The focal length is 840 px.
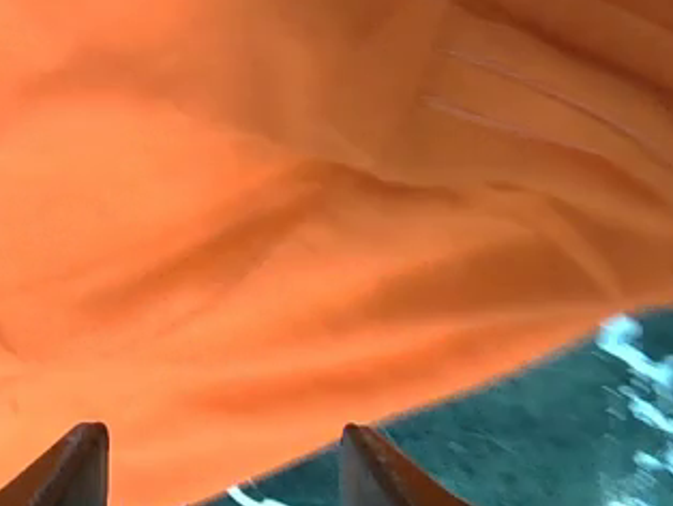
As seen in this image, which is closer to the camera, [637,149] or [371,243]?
[637,149]

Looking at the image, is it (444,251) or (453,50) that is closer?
(453,50)

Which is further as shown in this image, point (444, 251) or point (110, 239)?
point (110, 239)

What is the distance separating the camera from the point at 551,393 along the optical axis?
186 millimetres

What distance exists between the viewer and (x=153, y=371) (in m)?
0.207

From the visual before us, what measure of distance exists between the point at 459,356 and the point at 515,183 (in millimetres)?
42

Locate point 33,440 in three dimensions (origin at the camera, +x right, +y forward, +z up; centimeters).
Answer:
(-9.5, 25.0, -5.8)

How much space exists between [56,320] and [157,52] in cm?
8.5

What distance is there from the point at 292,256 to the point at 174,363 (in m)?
0.050

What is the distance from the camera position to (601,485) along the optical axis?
0.193 metres

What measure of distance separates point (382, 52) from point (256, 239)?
0.163 feet

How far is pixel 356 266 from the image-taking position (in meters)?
0.168

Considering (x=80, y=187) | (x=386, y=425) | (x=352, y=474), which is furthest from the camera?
(x=386, y=425)

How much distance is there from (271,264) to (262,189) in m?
0.016

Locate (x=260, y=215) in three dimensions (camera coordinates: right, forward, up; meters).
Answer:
(-0.016, 0.171, 0.007)

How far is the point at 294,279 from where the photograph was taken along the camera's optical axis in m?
0.174

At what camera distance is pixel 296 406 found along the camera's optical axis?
20.0 cm

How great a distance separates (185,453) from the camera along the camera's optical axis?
0.228 meters

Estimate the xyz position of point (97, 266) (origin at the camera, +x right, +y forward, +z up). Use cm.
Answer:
(-5.7, 19.7, -0.3)

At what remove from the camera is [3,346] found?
0.730ft

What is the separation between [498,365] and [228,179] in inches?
2.61

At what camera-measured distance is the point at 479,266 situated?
16.1cm

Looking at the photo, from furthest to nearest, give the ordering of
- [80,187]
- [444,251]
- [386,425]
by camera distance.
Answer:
[386,425] → [80,187] → [444,251]
